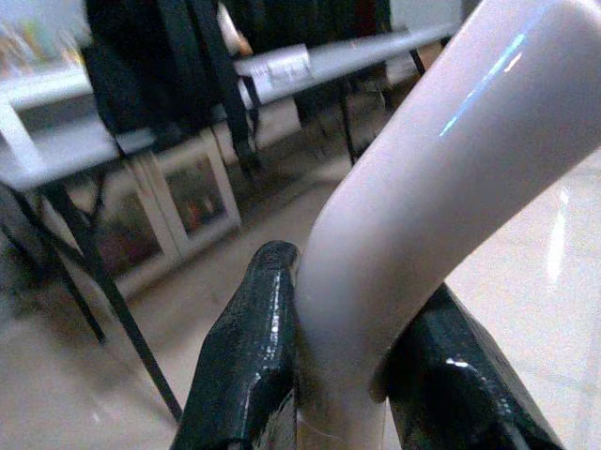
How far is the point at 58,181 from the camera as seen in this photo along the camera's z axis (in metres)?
0.59

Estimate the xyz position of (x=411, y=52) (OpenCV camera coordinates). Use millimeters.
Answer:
(351, -532, 1172)

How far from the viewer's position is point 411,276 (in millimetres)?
59

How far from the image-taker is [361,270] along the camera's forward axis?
6.0cm

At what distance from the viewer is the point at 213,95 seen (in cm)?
67.9

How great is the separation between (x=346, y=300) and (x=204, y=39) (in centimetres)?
66.1

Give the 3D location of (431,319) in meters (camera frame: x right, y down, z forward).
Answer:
(0.022, 0.016, 0.062)

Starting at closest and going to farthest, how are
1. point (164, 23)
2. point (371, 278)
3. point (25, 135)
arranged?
1. point (371, 278)
2. point (164, 23)
3. point (25, 135)

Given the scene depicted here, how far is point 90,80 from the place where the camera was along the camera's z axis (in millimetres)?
685

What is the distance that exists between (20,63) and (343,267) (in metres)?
1.59

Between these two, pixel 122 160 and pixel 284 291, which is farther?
pixel 122 160

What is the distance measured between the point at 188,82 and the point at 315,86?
375 mm

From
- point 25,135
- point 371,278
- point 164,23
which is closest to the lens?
point 371,278

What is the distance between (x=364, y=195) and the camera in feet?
0.20

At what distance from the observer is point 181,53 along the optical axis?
0.60 metres

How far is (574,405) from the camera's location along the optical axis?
76.0 cm

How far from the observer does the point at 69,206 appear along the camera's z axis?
2.091 ft

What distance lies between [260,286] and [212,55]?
0.65m

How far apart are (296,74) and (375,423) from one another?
3.475 ft

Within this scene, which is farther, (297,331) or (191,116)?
(191,116)

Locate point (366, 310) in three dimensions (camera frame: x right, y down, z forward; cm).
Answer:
(1.1, 1.4, 6.2)

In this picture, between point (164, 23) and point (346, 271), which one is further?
point (164, 23)
